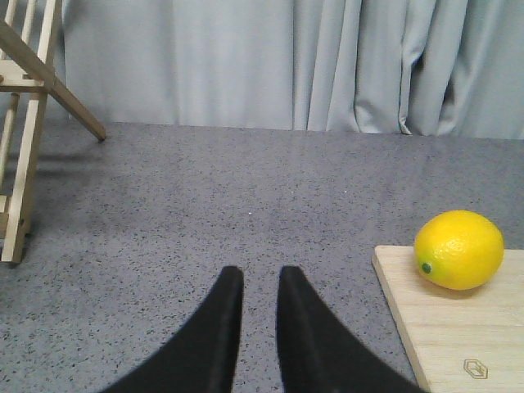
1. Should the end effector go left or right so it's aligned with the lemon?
right
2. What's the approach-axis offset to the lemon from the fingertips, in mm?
approx. 196 millimeters
